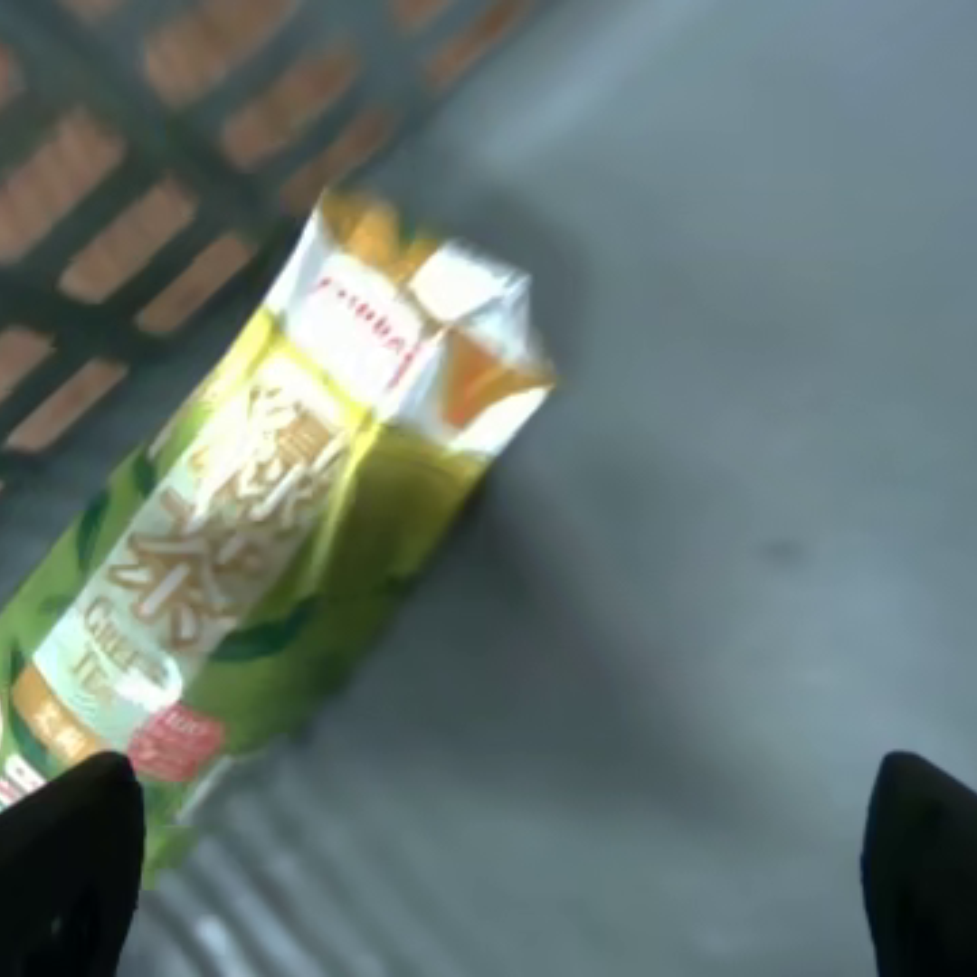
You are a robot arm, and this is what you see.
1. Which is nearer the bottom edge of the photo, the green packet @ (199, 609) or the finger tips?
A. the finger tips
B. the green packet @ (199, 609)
A
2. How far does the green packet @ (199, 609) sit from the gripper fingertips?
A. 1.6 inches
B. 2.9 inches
B
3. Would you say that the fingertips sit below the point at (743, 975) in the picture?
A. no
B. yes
A
